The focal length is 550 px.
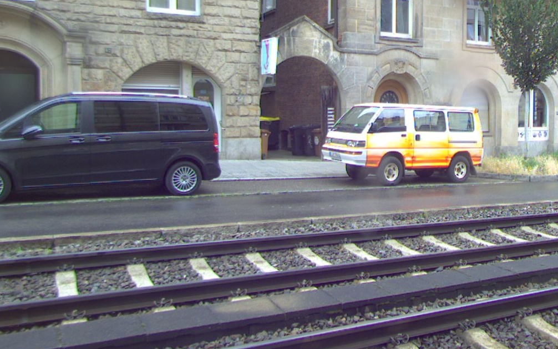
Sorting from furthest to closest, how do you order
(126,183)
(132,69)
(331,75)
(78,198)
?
(331,75)
(132,69)
(126,183)
(78,198)

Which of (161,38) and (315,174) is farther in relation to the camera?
(161,38)

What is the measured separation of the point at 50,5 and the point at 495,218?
1173cm

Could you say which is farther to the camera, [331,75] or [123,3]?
[331,75]

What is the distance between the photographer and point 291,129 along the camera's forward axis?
19.6 meters

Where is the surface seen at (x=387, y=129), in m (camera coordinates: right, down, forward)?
(2.62, -1.04, 12.90)

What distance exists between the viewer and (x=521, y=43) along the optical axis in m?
15.4

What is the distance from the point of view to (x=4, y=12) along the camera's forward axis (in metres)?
13.9

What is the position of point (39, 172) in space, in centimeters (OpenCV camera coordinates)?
(-407, -5, 1014)

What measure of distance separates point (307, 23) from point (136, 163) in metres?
8.32

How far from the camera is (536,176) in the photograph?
14807mm

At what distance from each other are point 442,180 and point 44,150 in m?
8.86

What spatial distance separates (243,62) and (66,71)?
466cm

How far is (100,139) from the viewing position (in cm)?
1041

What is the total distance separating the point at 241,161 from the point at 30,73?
18.6 ft

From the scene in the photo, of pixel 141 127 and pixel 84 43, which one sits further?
pixel 84 43

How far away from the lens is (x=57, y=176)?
10.2m

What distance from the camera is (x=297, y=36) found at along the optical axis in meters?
16.8

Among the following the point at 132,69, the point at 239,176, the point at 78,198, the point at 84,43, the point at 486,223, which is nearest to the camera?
the point at 486,223

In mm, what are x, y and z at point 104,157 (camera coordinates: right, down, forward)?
(-3128, -325, 10540)

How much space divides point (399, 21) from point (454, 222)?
12.2 meters

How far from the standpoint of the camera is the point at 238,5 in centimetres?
1598

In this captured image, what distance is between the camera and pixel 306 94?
2017cm
